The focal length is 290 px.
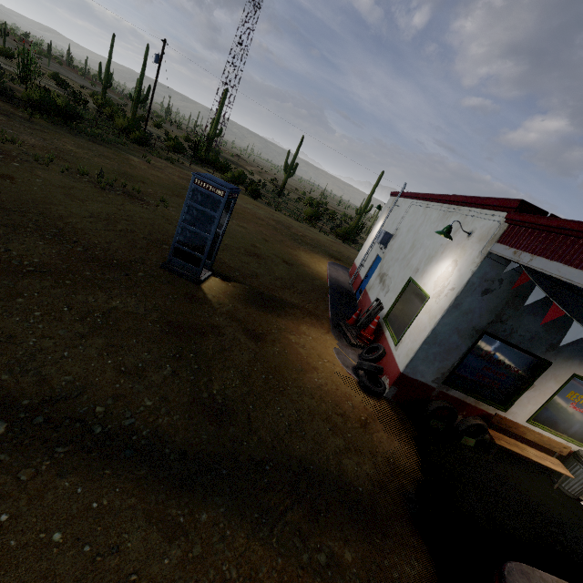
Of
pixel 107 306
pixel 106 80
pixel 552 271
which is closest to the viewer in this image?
pixel 552 271

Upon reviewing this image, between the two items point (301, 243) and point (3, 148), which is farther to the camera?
point (301, 243)

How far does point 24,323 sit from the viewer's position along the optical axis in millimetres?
4461

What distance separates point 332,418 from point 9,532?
4518 mm

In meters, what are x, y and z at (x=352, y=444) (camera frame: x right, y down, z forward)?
(1.12, 2.80, 5.31)

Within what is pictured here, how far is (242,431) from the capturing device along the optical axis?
454 cm

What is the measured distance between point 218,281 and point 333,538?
6705 millimetres

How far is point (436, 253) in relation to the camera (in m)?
7.84

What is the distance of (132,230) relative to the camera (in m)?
9.41

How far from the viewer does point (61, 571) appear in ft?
8.23

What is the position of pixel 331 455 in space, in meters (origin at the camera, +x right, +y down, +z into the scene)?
(0.66, 2.73, 4.84)

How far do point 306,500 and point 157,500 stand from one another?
6.36 ft

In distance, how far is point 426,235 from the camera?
898cm

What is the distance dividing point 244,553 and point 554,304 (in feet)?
17.4

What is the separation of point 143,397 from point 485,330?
6774 millimetres

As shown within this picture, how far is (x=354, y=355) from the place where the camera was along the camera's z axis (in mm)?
8406

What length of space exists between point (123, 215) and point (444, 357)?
10831 mm

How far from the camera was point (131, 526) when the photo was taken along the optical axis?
2973 mm

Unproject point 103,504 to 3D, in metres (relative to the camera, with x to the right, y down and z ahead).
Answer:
(-1.95, 2.21, 3.03)

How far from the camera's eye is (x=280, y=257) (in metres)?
14.1

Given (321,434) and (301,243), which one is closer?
(321,434)

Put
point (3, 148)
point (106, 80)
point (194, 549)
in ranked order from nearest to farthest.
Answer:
point (194, 549) → point (3, 148) → point (106, 80)

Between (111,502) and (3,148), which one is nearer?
(111,502)
